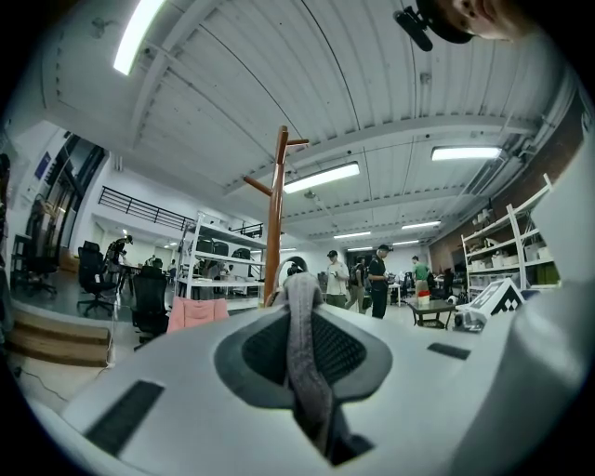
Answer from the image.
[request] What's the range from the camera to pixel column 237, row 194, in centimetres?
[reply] 282.0 cm
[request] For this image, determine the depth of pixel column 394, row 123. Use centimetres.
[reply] 117.4 cm
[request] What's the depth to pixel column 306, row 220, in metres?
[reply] 3.675 m
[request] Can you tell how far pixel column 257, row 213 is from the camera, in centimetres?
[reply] 338.3 cm
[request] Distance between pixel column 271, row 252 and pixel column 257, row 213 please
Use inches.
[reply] 129.2 in
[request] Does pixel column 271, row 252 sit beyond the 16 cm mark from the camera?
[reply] yes
